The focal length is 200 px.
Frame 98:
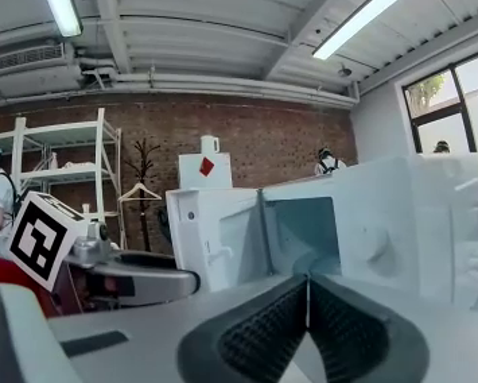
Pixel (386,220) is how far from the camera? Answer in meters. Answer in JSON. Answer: {"estimate_m": 0.14}
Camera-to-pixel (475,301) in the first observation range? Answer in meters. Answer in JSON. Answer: {"estimate_m": 0.15}
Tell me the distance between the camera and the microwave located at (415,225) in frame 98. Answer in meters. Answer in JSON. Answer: {"estimate_m": 0.12}
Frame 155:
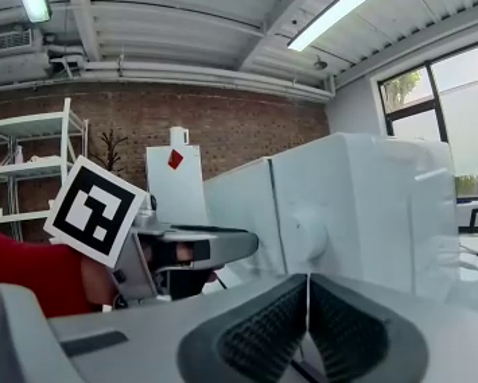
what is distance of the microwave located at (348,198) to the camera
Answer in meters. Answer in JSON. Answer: {"estimate_m": 0.11}
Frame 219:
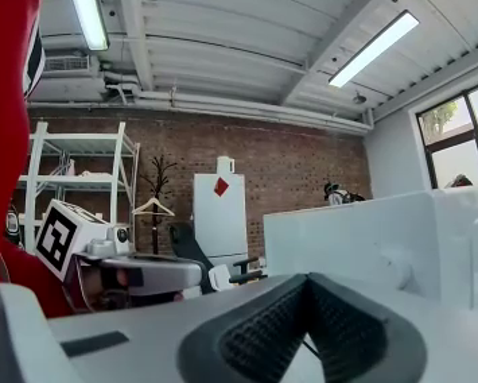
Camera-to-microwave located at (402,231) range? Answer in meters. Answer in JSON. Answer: {"estimate_m": 0.14}
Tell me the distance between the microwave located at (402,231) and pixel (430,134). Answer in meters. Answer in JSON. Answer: {"estimate_m": 3.51}
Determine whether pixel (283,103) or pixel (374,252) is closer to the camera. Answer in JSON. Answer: {"estimate": "pixel (374,252)"}
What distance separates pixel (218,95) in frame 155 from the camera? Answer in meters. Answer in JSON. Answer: {"estimate_m": 2.79}
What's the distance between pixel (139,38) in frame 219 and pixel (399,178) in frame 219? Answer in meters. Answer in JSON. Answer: {"estimate_m": 3.87}
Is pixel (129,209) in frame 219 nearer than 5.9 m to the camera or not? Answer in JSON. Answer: {"estimate": true}
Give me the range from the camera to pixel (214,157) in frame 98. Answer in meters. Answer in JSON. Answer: {"estimate_m": 2.12}
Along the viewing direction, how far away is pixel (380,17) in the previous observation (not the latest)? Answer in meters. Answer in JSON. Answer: {"estimate_m": 1.49}
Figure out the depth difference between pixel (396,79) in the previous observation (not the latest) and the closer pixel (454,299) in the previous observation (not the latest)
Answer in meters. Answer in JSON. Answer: {"estimate_m": 2.06}
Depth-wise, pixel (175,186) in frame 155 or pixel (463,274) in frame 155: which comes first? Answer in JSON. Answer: {"estimate": "pixel (463,274) in frame 155"}
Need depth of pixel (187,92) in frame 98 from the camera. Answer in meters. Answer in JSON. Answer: {"estimate_m": 2.51}
